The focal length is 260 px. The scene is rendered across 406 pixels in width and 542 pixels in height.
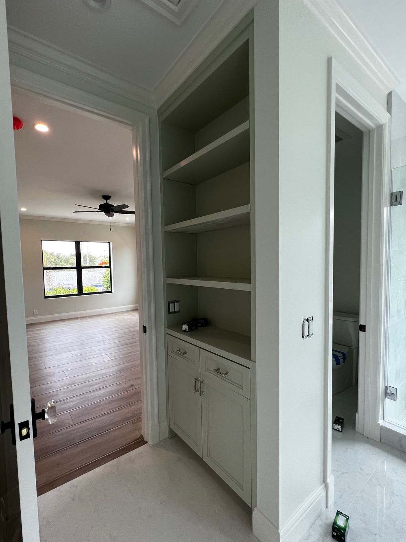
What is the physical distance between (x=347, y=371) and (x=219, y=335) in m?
1.88

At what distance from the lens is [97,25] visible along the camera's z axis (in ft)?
4.36

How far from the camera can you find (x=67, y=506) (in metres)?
1.46

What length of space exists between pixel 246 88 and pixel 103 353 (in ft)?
13.2

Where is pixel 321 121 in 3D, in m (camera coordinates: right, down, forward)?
(0.60, -0.76, 1.36)

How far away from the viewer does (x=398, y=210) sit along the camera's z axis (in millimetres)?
2036

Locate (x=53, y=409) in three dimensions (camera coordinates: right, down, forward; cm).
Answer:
(-47, 44, 78)

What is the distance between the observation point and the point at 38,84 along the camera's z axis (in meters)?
1.46

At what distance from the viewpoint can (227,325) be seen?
6.41ft

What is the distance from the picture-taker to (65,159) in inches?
126

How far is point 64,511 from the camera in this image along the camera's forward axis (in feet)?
4.67

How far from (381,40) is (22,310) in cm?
221

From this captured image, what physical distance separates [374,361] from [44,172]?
443 centimetres

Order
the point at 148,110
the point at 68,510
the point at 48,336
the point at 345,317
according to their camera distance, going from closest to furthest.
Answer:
the point at 68,510 < the point at 148,110 < the point at 345,317 < the point at 48,336

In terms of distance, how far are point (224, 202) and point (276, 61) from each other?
0.93 meters

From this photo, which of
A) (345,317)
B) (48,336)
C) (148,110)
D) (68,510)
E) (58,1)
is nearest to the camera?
(58,1)

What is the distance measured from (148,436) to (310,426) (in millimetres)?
1291

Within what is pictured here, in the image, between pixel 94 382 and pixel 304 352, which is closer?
pixel 304 352

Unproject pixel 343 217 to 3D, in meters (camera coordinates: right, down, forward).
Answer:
(1.60, -0.60, 3.01)

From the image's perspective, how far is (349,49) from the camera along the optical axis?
4.96 ft

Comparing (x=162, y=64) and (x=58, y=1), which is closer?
(x=58, y=1)

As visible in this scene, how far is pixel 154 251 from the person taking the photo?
79.1 inches

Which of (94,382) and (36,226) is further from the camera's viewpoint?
(36,226)
